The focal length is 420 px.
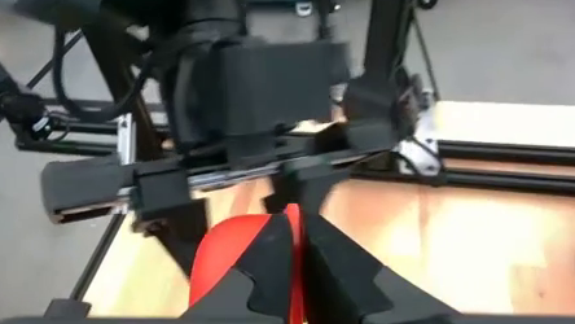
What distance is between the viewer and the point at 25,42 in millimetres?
2760

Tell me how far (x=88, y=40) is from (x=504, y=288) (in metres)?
0.588

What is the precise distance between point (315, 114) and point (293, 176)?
2.27 inches

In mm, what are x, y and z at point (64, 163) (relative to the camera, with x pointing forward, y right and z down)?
(168, -94, 1)

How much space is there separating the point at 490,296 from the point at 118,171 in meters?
0.465

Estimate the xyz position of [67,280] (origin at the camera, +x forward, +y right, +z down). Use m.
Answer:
(1.491, -0.821, 0.444)

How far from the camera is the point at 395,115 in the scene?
0.525 meters

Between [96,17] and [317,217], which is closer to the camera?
[317,217]

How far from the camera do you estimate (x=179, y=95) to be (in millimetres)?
199

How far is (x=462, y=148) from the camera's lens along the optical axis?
62.8 cm

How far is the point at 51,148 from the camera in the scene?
0.724 m

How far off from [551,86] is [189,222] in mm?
2242

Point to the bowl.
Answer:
[224,253]

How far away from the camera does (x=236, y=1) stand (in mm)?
224

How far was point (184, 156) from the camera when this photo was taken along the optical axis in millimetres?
201

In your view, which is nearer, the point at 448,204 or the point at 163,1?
the point at 163,1

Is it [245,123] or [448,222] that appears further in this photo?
[448,222]

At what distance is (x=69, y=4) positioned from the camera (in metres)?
0.158
